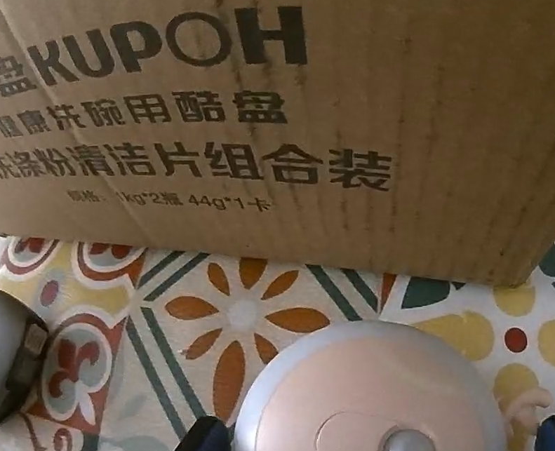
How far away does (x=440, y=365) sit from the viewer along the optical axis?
9.4cm

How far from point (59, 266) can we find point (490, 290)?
0.17 meters

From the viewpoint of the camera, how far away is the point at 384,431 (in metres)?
0.08

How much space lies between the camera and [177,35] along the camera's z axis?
0.07 meters

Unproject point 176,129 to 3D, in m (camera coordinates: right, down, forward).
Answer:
(-0.024, -0.023, 0.098)

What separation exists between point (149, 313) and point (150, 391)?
0.094 feet

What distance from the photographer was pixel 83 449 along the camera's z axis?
0.13 metres

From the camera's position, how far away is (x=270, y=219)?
122mm

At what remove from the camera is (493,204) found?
9.2 centimetres

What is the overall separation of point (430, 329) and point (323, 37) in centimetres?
9.7

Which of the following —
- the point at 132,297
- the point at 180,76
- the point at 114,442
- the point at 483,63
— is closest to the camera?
the point at 483,63

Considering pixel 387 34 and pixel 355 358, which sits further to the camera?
pixel 355 358

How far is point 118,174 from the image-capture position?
0.393 ft

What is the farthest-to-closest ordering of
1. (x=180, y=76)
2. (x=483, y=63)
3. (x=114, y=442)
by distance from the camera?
(x=114, y=442), (x=180, y=76), (x=483, y=63)

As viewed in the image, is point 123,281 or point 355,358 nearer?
point 355,358

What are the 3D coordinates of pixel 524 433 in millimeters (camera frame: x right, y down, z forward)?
(72, 61, 103)

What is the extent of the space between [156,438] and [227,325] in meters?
0.05

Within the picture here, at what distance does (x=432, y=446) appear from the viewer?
8.1 centimetres

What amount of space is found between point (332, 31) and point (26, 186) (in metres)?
0.12

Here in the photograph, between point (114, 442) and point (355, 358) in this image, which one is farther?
point (114, 442)

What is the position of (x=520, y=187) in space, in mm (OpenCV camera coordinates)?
(52, -10, 84)

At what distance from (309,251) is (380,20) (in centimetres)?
8.3

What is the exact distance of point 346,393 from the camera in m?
0.09
